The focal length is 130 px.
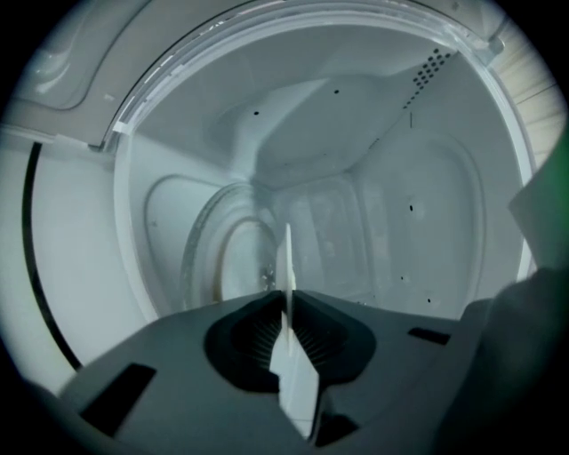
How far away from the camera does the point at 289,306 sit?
99 mm

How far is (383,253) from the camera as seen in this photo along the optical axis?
0.201 m

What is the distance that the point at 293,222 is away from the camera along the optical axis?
0.903 feet

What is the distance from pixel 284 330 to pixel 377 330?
8.3cm

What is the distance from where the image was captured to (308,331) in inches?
3.10

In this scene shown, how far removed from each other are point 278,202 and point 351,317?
0.804ft

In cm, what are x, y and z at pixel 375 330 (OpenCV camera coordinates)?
(3.8, 4.4, 4.2)

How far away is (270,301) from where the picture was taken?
8.8 centimetres

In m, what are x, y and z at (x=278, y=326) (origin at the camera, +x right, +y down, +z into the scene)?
(-0.007, 0.085, 0.098)

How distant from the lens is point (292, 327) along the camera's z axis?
0.321 feet

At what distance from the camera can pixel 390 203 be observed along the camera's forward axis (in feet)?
0.526

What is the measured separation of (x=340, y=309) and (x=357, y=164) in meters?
0.229

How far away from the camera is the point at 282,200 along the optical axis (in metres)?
0.273
